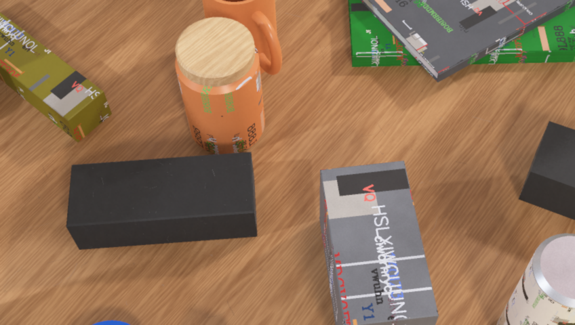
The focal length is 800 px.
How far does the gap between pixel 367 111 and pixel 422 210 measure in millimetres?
114

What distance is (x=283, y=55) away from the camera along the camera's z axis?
2.579ft

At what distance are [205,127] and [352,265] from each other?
0.19m

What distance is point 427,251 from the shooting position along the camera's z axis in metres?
0.67

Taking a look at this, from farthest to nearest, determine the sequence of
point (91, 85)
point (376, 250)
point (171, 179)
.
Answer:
point (91, 85)
point (171, 179)
point (376, 250)

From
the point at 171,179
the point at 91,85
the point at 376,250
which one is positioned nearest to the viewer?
the point at 376,250

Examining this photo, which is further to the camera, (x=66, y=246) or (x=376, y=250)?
(x=66, y=246)

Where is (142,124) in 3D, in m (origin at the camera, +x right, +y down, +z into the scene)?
(-0.135, -0.036, 0.748)

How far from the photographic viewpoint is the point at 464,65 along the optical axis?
747 mm

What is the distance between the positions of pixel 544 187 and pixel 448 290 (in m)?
0.12

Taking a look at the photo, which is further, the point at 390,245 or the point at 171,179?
the point at 171,179

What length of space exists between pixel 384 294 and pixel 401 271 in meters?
0.02

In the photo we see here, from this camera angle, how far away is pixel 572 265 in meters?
0.52

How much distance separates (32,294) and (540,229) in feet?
1.40

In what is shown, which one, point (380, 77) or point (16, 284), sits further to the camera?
point (380, 77)

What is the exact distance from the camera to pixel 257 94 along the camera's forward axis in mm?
677

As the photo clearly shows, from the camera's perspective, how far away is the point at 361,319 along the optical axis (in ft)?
1.81

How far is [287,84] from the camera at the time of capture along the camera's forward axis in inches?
30.22

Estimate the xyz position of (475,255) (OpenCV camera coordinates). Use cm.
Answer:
(15.7, 7.8, 66.7)

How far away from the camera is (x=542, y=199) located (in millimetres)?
678

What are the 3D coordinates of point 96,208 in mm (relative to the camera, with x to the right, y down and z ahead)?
(-155, 37, 649)

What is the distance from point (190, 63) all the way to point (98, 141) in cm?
15.4

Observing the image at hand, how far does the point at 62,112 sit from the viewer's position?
0.71 metres
